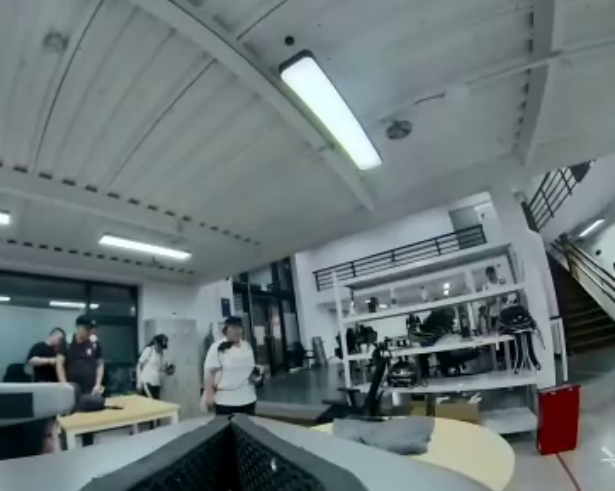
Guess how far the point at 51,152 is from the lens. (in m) 1.408
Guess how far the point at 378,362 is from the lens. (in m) 2.151
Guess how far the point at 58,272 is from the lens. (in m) 2.750
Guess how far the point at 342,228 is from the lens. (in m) 3.824
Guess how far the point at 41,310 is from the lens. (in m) 2.451
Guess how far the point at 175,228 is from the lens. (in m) 2.859
